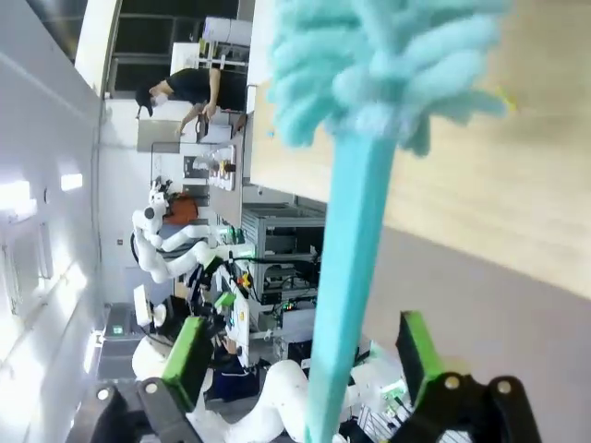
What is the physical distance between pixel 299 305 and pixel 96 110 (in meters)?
4.483

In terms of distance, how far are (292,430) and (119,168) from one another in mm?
5362

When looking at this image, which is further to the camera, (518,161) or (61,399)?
(61,399)

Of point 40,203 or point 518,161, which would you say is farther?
point 40,203

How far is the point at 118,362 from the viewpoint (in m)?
4.219

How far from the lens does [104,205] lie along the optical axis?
5056 mm

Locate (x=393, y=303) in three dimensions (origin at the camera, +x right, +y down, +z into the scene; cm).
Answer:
(23.9, 18.5, 78.1)

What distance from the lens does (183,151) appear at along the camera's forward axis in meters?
5.151

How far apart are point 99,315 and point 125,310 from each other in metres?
0.673

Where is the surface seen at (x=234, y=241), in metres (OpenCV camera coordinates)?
(-0.457, 0.104, 2.449)

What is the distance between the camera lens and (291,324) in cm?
253.8

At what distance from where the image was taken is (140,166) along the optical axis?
5.117 m

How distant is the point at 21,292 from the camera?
2.084 meters

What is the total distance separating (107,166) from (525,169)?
19.173ft

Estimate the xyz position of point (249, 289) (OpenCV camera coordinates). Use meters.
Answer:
(-0.322, 0.434, 2.300)

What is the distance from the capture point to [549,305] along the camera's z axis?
414 mm

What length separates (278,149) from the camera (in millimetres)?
517

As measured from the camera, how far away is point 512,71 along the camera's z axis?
0.535 ft

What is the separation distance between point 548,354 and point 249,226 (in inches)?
80.62

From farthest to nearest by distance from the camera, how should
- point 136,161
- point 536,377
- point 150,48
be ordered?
1. point 136,161
2. point 150,48
3. point 536,377

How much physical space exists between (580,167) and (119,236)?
6.077 m

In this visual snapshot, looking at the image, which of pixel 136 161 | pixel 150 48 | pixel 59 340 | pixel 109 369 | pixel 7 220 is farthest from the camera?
pixel 136 161

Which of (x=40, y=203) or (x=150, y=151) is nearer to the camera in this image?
(x=40, y=203)
